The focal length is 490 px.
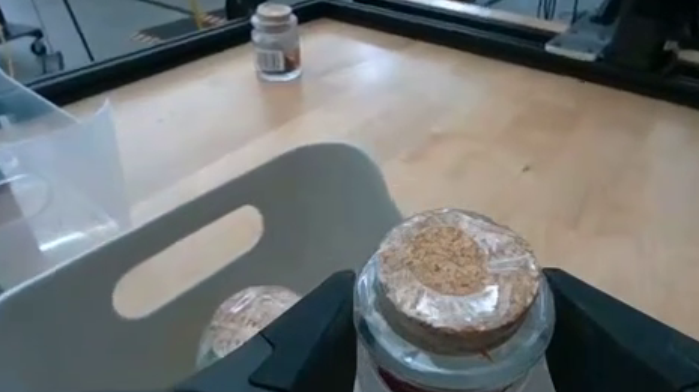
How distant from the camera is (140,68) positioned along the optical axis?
45.1 cm

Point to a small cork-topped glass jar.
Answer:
(456, 271)

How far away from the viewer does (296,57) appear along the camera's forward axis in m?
0.450

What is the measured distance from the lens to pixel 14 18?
10.805 feet

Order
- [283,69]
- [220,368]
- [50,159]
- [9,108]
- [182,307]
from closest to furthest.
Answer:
[220,368], [182,307], [50,159], [9,108], [283,69]

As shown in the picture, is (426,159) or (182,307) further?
(426,159)

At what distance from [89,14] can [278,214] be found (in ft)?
12.912

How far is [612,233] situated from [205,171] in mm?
256

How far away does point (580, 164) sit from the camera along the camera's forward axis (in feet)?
1.095

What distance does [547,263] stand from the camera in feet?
0.825

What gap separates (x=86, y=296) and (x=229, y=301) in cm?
4.2

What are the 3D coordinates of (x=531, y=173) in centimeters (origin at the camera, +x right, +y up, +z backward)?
(12.5, 1.6, -32.5)

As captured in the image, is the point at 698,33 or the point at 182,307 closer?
the point at 182,307

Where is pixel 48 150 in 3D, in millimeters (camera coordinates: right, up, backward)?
(-118, 18, -204)

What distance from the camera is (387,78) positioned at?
1.502ft

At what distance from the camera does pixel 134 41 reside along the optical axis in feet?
10.057

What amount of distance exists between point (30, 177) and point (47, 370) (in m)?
0.090

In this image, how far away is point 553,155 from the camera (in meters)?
0.344
